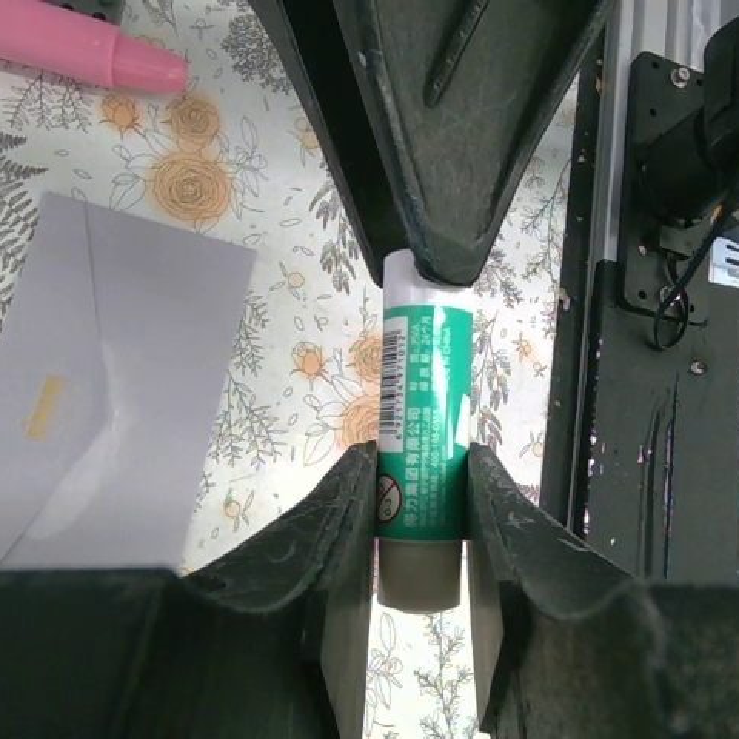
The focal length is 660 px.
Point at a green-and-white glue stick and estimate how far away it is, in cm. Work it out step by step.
Location: (425, 408)
Opposite edges: (418, 612), (429, 283)
Apparent size = √((429 − 418)² + (612 − 283)²) = 329 px
Physical size ≈ 6.6 cm
Depth = focal length × physical size / apparent size = 660 × 6.6 / 329 = 13.2 cm
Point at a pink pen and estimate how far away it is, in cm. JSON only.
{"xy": [26, 31], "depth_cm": 33.0}
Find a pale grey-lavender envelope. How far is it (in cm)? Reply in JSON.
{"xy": [71, 493], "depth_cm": 32.5}
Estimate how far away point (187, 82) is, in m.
0.38
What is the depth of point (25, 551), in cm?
31.4
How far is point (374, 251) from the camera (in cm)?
15.0
